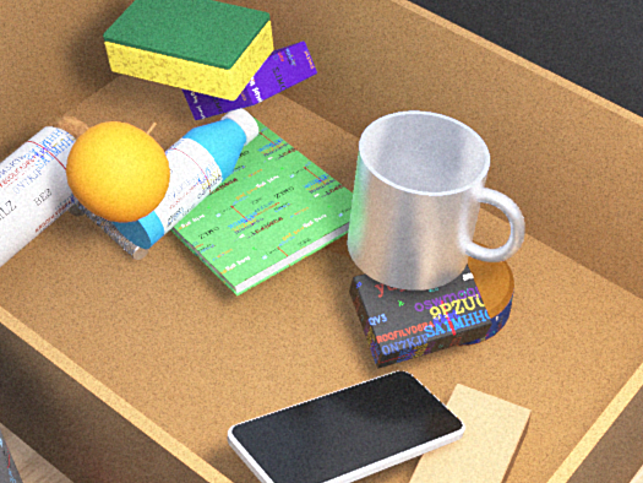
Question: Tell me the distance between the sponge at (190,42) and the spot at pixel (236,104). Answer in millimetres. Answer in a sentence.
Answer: It comes to 72 mm.

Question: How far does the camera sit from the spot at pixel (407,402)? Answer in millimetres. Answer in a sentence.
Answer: The spot at pixel (407,402) sits about 825 mm away.

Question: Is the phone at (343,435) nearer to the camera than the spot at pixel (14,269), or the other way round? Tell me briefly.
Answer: Looks like the phone at (343,435).

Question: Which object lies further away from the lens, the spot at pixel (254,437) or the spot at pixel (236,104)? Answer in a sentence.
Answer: That would be the spot at pixel (236,104).

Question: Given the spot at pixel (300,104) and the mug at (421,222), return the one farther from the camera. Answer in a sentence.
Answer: I think the spot at pixel (300,104).

